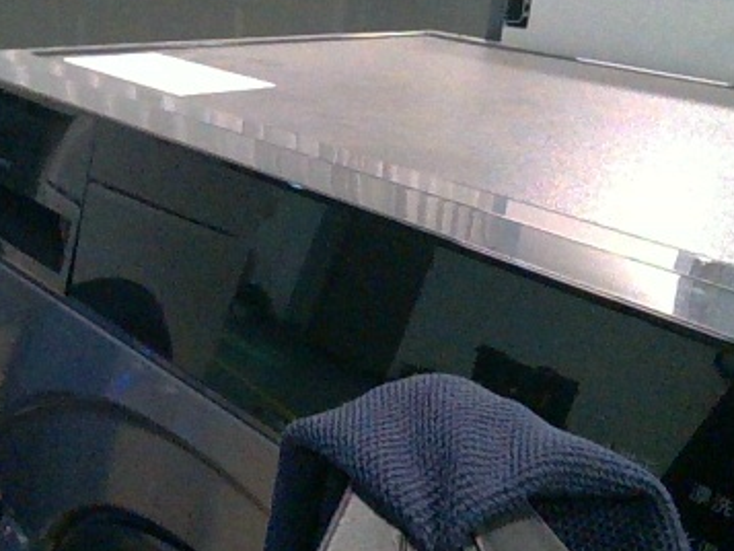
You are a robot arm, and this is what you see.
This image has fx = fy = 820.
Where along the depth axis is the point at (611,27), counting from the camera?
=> approximately 781 mm
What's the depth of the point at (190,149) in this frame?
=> approximately 339 mm
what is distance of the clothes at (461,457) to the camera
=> approximately 85 mm
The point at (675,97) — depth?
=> approximately 607 mm
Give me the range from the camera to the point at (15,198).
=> approximately 428 mm
